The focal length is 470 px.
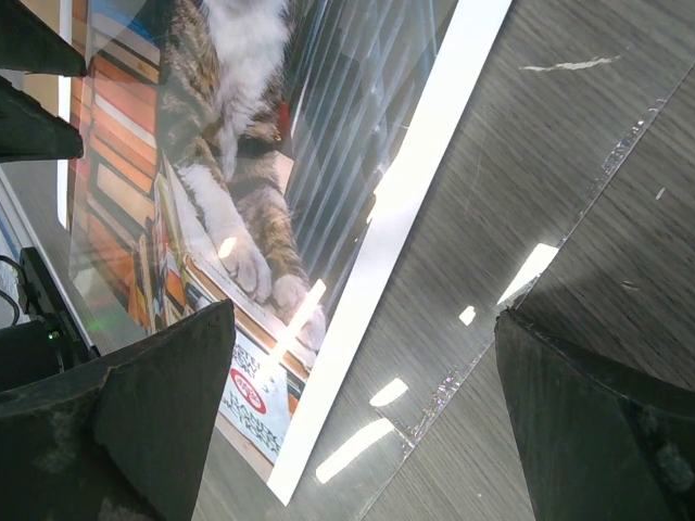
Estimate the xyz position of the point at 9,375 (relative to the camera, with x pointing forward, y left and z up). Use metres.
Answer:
(0.383, 0.269, -0.091)

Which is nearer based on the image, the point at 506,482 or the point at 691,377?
the point at 691,377

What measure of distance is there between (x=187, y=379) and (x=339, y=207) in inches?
3.57

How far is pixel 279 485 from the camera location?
0.250 m

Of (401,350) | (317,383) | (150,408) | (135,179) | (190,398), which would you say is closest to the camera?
(150,408)

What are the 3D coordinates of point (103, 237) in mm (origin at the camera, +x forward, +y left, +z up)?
(336, 170, 16)

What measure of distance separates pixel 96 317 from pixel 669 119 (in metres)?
0.396

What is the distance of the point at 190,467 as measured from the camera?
0.118 m

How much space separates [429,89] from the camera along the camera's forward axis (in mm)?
149

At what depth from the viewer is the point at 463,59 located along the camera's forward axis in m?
0.140

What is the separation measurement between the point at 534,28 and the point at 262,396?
0.658ft

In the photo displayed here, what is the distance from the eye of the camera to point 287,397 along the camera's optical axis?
0.228 meters

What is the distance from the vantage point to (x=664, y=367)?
0.394ft

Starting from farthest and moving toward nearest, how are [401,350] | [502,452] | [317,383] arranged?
1. [317,383]
2. [401,350]
3. [502,452]

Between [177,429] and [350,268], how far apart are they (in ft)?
0.304

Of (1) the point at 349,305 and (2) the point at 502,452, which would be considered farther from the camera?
(1) the point at 349,305

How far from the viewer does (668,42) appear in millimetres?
107

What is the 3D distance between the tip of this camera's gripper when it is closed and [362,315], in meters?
0.037

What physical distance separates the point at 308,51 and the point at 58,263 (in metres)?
0.342

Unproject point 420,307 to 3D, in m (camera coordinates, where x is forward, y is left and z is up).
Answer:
(0.169, -0.027, -0.017)

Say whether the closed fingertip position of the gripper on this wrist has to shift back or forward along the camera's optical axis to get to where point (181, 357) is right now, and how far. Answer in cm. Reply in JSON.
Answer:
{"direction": "back", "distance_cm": 3.7}

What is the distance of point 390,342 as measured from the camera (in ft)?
0.594

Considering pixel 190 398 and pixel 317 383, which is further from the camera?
pixel 317 383

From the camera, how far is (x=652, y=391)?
0.078 m

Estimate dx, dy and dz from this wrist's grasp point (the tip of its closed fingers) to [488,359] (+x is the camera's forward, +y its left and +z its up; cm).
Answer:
(0.6, -4.3, -1.6)

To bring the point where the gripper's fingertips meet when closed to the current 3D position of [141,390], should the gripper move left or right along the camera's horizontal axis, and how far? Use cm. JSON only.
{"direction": "left", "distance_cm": 4.5}

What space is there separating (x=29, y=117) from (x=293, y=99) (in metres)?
0.132
